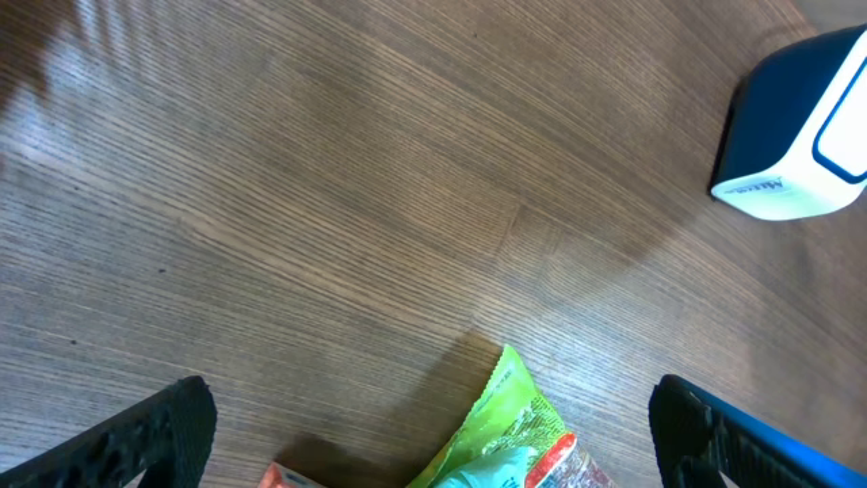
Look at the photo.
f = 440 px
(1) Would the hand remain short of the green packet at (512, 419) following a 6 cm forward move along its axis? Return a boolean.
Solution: true
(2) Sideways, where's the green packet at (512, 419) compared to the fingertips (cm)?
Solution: Close to 4.8 cm to the right.
